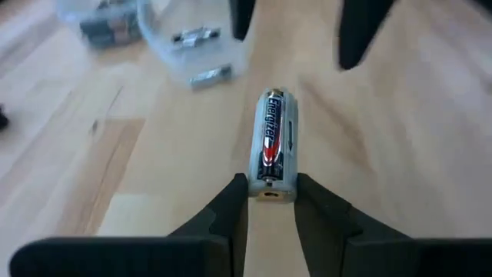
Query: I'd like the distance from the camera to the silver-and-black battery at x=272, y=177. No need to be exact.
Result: ~10 cm
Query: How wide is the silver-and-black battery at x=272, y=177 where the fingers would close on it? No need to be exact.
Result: ~2 cm
